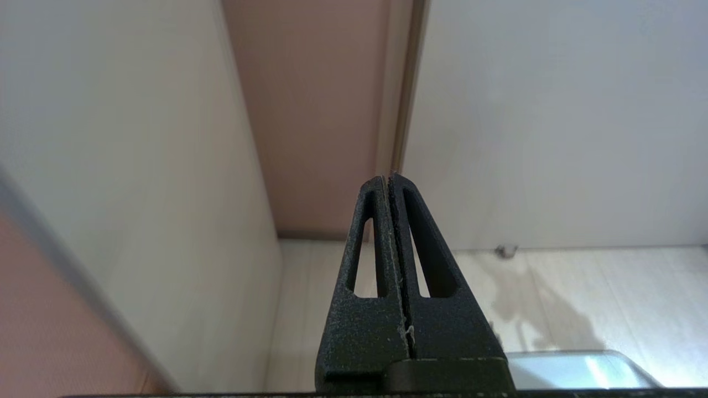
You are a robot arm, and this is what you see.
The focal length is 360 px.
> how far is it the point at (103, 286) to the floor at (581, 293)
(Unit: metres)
0.99 metres
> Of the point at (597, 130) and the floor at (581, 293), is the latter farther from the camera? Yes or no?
Yes
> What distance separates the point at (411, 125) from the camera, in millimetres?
641 millimetres
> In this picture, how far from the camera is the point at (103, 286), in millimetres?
251 millimetres
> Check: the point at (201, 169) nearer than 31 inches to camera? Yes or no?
Yes
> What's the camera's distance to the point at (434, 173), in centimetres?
73 centimetres
